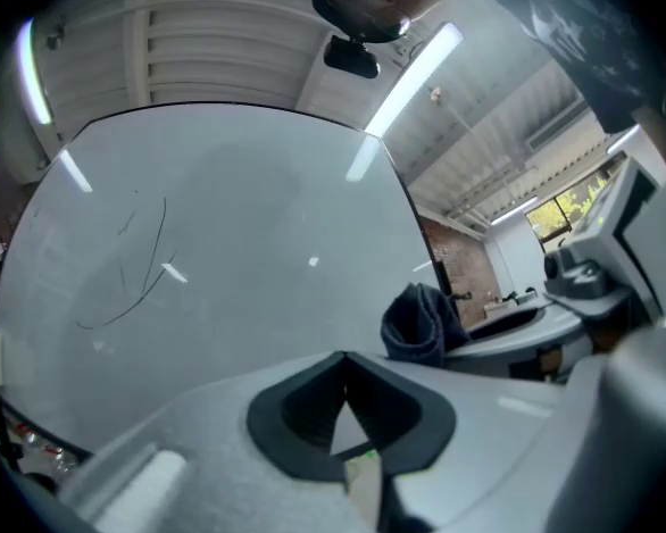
- point (307, 292) distance to camera: 0.3 metres
- more distant: point (410, 160) or point (223, 333): Point (410, 160)
- camera depth of point (493, 306): 2.2 metres
- point (416, 172) depth (from camera): 2.0 metres
- lens-to-point (433, 182) distance: 2.2 metres
- distance camera to point (230, 289): 0.2 metres
